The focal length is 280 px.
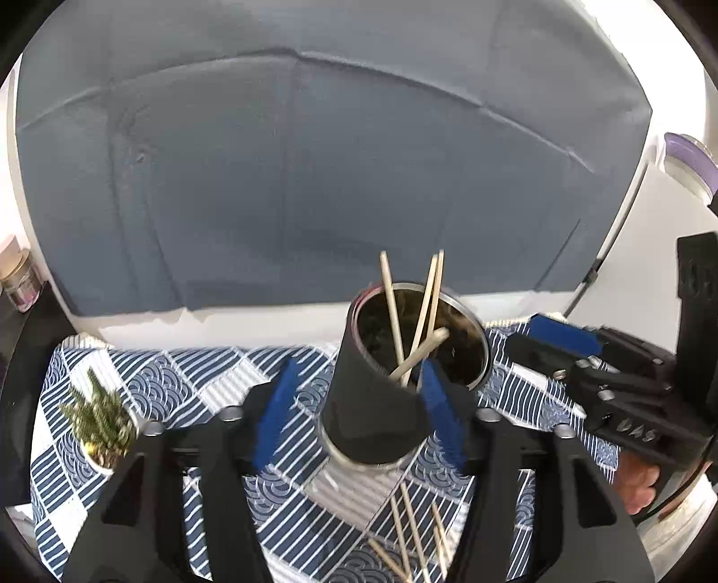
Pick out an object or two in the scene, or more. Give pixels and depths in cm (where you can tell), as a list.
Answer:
- purple-lidded pot (687, 157)
- small potted plant (101, 426)
- grey backdrop (314, 180): 26.6 cm
- black metal cup (377, 413): 16.5 cm

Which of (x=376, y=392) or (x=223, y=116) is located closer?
(x=376, y=392)

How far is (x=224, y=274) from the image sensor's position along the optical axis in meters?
0.31

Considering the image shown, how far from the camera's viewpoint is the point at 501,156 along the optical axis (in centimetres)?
29.4

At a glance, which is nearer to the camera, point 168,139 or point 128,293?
point 168,139

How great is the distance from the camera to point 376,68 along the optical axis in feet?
0.65

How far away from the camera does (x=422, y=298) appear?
215mm

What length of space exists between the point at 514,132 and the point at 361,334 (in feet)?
1.05

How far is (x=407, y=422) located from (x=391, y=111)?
0.27m

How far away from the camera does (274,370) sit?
1.004 feet

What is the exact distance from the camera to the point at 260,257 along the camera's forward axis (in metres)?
0.31

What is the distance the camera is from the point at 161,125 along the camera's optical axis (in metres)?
0.17

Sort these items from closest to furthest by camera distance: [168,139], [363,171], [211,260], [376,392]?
[376,392] < [168,139] < [363,171] < [211,260]

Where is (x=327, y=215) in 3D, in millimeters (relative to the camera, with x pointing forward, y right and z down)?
(300, -34, -86)

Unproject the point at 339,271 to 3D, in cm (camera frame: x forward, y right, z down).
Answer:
(36.2, -2.5, -2.7)

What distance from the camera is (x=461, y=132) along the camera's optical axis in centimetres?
26.2

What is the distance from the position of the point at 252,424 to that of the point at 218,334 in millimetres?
341

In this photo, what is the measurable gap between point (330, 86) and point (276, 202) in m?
0.13
